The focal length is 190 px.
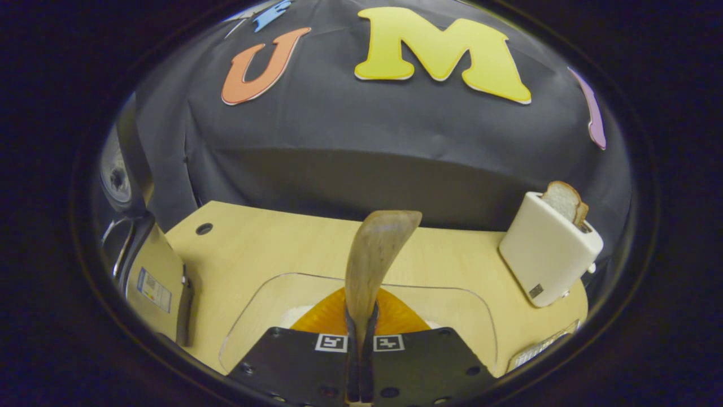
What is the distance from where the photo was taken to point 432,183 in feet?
1.246

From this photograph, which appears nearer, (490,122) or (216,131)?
(490,122)

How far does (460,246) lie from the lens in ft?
1.192

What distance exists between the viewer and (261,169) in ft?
1.590

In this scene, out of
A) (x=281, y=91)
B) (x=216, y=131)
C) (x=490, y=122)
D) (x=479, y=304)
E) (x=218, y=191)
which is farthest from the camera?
(x=218, y=191)

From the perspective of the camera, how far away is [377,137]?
1.153ft

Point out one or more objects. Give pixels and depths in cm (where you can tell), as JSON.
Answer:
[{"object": "toaster", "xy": [545, 249]}, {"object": "rice cooker", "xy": [152, 282]}, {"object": "clear tray", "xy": [452, 311]}, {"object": "table", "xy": [270, 243], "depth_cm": 35.8}, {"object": "wooden spoon", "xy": [373, 254], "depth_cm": 8.8}]

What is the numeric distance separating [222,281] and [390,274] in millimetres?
300

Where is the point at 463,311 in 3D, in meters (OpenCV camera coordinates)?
(0.158, 0.155, 0.214)

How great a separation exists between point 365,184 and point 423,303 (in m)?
0.312

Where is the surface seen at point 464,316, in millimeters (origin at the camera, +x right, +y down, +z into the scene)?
(156, 159, 205)

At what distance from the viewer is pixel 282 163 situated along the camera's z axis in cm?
45.2

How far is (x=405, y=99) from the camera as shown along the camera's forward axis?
0.953ft

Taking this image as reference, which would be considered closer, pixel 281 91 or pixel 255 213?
pixel 281 91

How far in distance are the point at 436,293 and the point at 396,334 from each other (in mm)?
222

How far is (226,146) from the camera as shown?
473 mm

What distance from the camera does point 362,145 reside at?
36.9 centimetres

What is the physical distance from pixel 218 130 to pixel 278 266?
603mm
